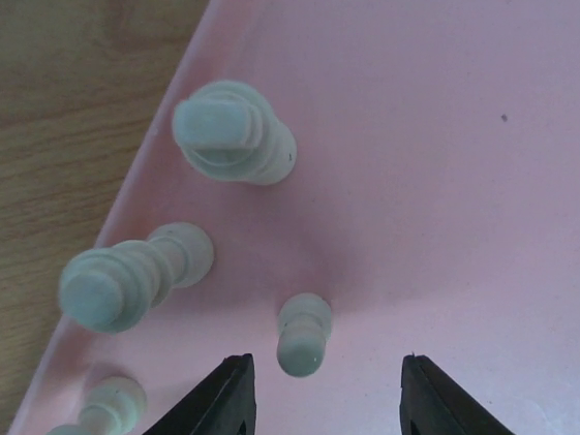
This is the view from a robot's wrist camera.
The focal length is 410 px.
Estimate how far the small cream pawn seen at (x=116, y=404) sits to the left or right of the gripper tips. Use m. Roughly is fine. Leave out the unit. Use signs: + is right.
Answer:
-0.06
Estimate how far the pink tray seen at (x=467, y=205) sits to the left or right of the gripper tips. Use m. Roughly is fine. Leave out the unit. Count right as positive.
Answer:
+0.04
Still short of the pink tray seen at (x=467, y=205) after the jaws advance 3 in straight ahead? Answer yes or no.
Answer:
no
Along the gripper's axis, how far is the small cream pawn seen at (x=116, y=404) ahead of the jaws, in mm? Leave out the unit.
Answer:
8
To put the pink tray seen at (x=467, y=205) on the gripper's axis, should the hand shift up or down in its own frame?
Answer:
up
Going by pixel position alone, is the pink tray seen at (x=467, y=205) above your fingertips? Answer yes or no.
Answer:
yes
